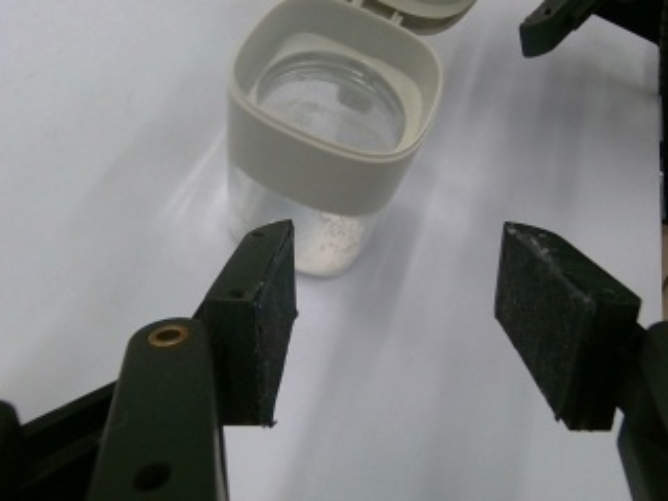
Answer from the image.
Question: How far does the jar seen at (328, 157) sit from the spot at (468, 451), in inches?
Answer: 6.2 inches.

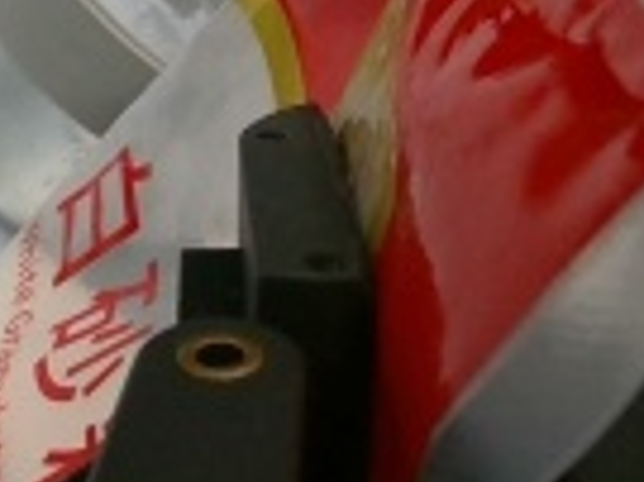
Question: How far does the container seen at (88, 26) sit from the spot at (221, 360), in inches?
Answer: 7.3 inches.

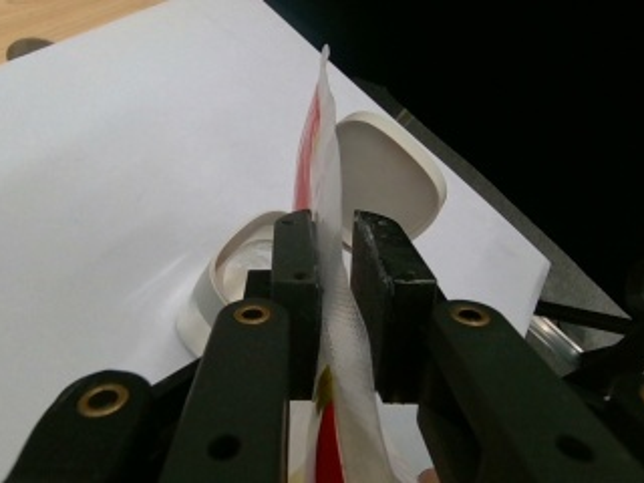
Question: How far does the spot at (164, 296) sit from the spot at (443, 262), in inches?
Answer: 10.8 inches.

